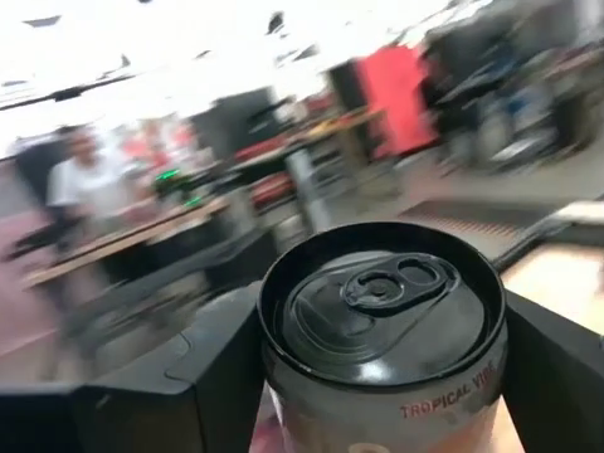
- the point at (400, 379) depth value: 0.2 feet
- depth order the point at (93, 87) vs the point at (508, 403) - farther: The point at (93, 87)
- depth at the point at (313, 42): 15.7 feet
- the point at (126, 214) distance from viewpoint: 9.4 feet
